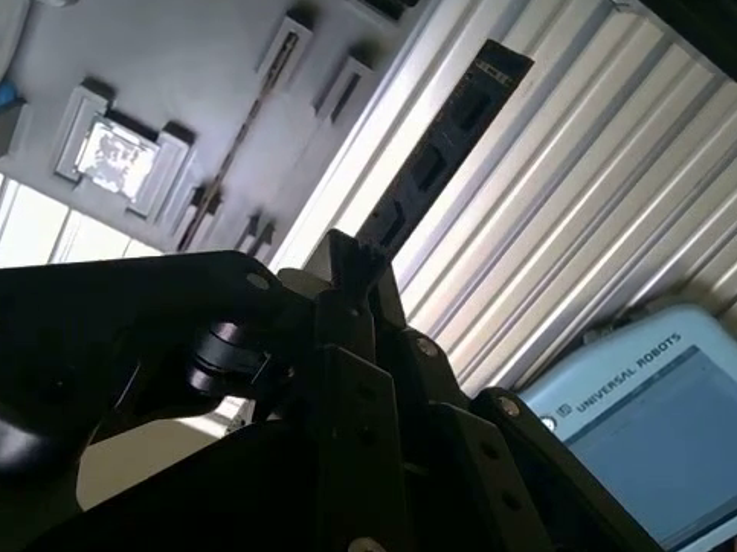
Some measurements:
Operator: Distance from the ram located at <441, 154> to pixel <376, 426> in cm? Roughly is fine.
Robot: 7 centimeters
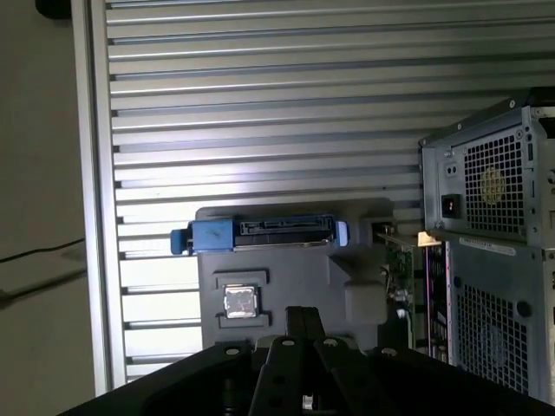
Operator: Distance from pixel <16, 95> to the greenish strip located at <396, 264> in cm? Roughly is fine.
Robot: 138 centimeters
